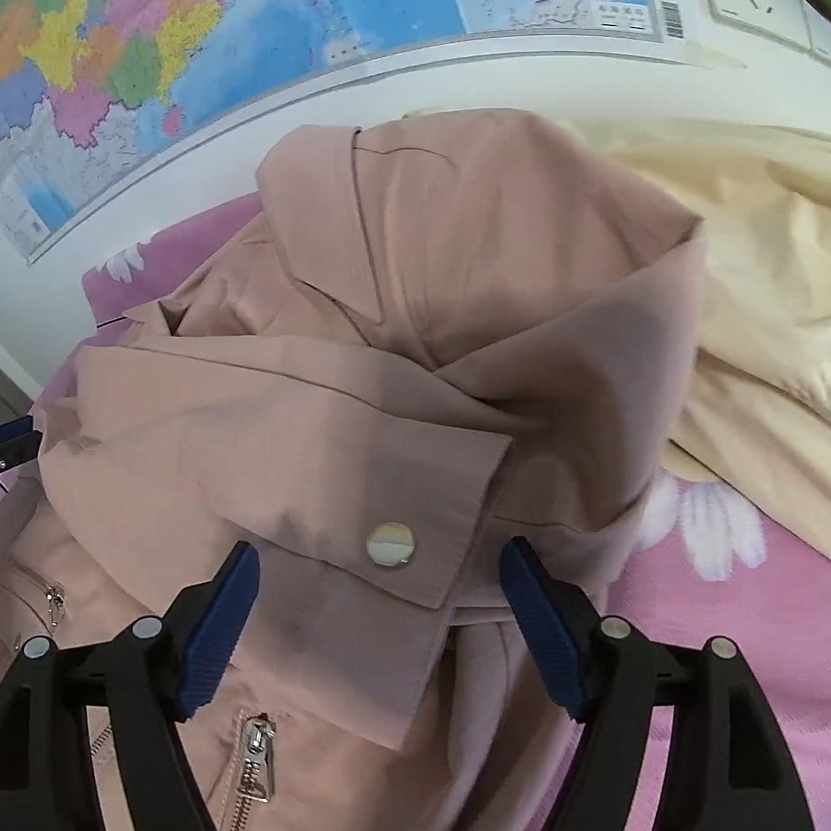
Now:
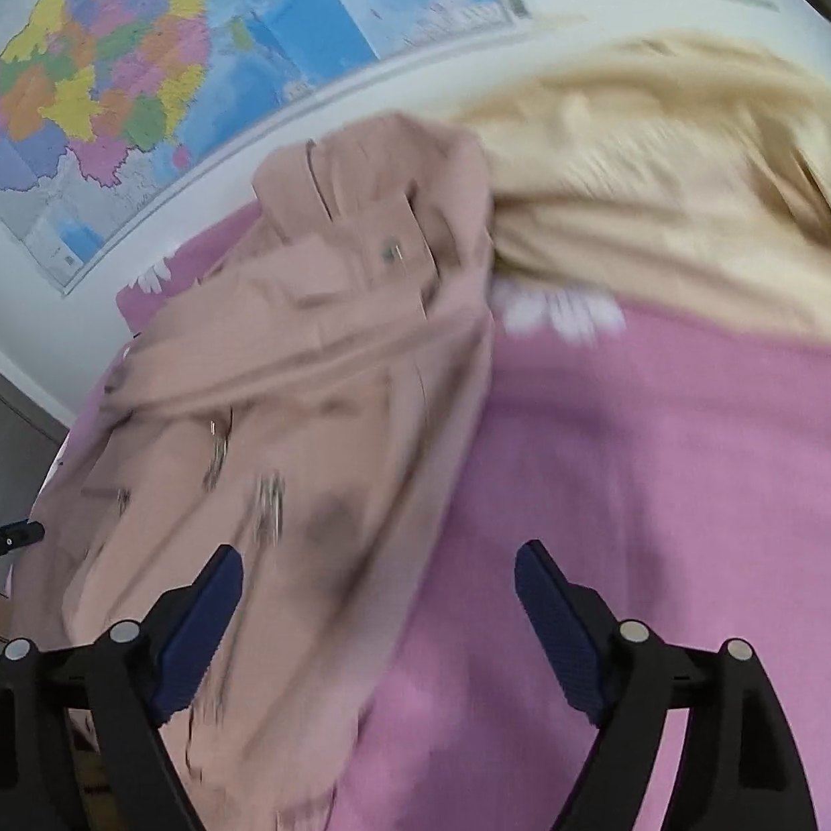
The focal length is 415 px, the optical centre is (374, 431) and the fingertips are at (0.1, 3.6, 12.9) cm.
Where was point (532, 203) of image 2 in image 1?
[729, 372]
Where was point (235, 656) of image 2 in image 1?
out of view
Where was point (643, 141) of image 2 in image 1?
out of view
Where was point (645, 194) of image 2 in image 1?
out of view
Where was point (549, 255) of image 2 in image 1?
[716, 443]
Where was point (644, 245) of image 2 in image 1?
out of view
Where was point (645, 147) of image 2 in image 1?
out of view
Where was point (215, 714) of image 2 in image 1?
out of view
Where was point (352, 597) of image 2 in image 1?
out of view
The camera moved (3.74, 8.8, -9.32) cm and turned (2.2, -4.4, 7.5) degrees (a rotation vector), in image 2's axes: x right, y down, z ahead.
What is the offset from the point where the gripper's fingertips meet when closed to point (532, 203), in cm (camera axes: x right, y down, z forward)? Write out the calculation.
In image 1: (729, 372)
Lens distortion: too large to triangulate
Estimated depth ≈ 18.1 cm
Right of the camera ≈ 8.3 cm
Down from the camera ≈ -11.9 cm
Offset = (right, down, depth) - fingertips = (8.3, -11.9, 18.1) - (0.1, 3.6, 12.9) = (8.2, -15.5, 5.2) cm
Between the fingers? no
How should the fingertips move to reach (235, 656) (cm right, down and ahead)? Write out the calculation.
In image 1: out of view, so can't triangulate
Estimated depth ≈ 16.3 cm
Right of the camera ≈ -6.4 cm
Down from the camera ≈ 10.4 cm
Offset = (right, down, depth) - fingertips = (-6.4, 10.4, 16.3) - (0.1, 3.6, 12.9) = (-6.5, 6.8, 3.4) cm
Between the fingers? no
